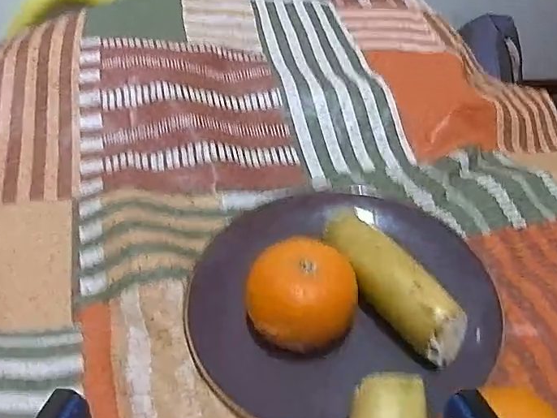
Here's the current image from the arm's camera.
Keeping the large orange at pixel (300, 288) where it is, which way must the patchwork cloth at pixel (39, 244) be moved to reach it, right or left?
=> right
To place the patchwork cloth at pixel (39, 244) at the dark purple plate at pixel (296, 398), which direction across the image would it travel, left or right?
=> right
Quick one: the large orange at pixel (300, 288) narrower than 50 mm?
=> no
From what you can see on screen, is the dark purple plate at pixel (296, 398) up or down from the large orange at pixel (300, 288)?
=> down
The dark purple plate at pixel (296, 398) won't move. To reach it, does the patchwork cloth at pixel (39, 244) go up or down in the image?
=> down
